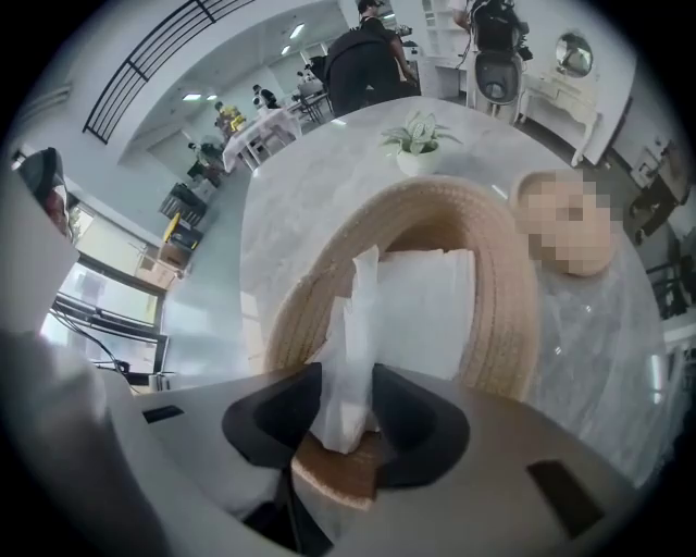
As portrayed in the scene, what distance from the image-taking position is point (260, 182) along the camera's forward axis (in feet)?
1.153

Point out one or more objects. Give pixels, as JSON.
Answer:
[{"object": "tissue", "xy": [353, 325]}]

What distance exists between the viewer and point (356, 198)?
250 millimetres

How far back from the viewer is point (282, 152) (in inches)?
15.17

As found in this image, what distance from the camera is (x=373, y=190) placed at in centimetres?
24.7

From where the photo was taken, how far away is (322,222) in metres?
0.241
